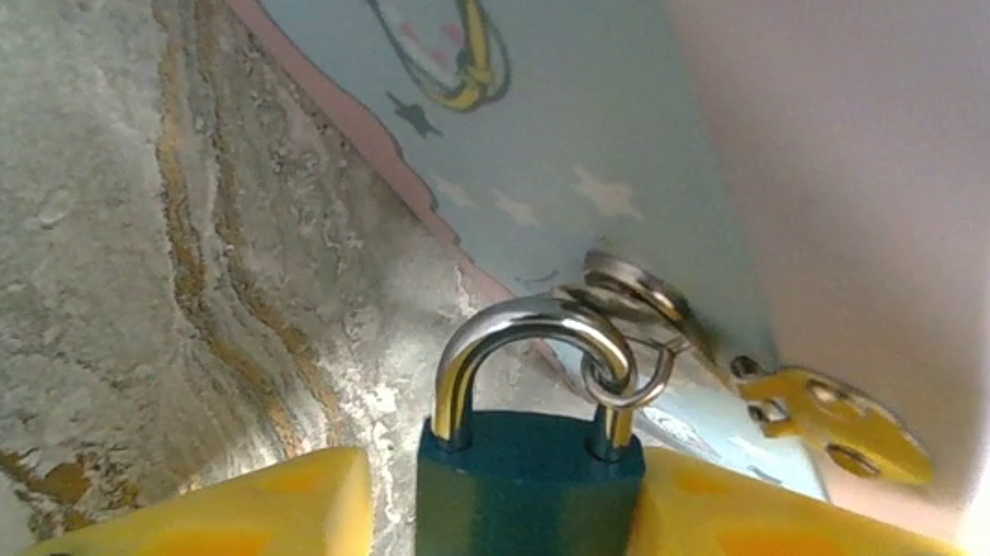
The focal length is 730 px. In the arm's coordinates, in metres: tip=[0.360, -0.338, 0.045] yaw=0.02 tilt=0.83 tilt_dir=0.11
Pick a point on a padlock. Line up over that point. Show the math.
Padlock: pixel (525, 527)
Spot straight below the gripper: (492, 486)
Gap right in the picture ≈ -0.005 m, after correcting for the viewing angle (in raw pixels, the point is right of the landing spot)
Gap up in the picture ≈ 0.003 m
Picture right, in the arm's axes = (cos(yaw), sin(yaw)) = (cos(0.02), sin(0.02)) = (1.000, 0.020)
Picture up, in the arm's axes = (-sin(yaw), cos(yaw)) = (-0.020, 1.000)
Move = gap right × picture right + gap up × picture up = -0.005 × (1.000, 0.020) + 0.003 × (-0.020, 1.000) = (-0.005, 0.003) m
Target = tip + move = (0.360, -0.338) + (-0.005, 0.003) = (0.355, -0.335) m
Length of the move = √((-0.005)² + 0.003²) = 0.006 m
Lined up to begin with (within 0.02 m)? 0.006 < 0.02, so yes
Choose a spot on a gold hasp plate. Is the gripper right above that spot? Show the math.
Gold hasp plate: pixel (835, 425)
Spot straight below the gripper: (492, 486)
Gap right in the picture ≈ 0.014 m
Gap up in the picture ≈ 0.019 m
Picture right, in the arm's axes = (cos(yaw), sin(yaw)) = (cos(0.02), sin(0.02)) = (1.000, 0.020)
Picture up, in the arm's axes = (-sin(yaw), cos(yaw)) = (-0.020, 1.000)
Move = gap right × picture right + gap up × picture up = 0.014 × (1.000, 0.020) + 0.019 × (-0.020, 1.000) = (0.014, 0.019) m
Target = tip + move = (0.360, -0.338) + (0.014, 0.019) = (0.374, -0.319) m
Length of the move = √(0.014² + 0.019²) = 0.024 m
Lined up (within 0.02 m)? 0.024 ≥ 0.02, so no
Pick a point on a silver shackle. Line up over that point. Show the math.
Silver shackle: pixel (501, 332)
Spot straight below the gripper: (492, 486)
Gap right in the picture ≈ -0.002 m
Gap up in the picture ≈ 0.024 m
Picture right, in the arm's axes = (cos(yaw), sin(yaw)) = (cos(0.02), sin(0.02)) = (1.000, 0.020)
Picture up, in the arm's axes = (-sin(yaw), cos(yaw)) = (-0.020, 1.000)
Move = gap right × picture right + gap up × picture up = -0.002 × (1.000, 0.020) + 0.024 × (-0.020, 1.000) = (-0.002, 0.024) m
Target = tip + move = (0.360, -0.338) + (-0.002, 0.024) = (0.358, -0.314) m
Length of the move = √((-0.002)² + 0.024²) = 0.024 m
Lined up to begin with (within 0.02 m)? 0.024 ≥ 0.02, so no
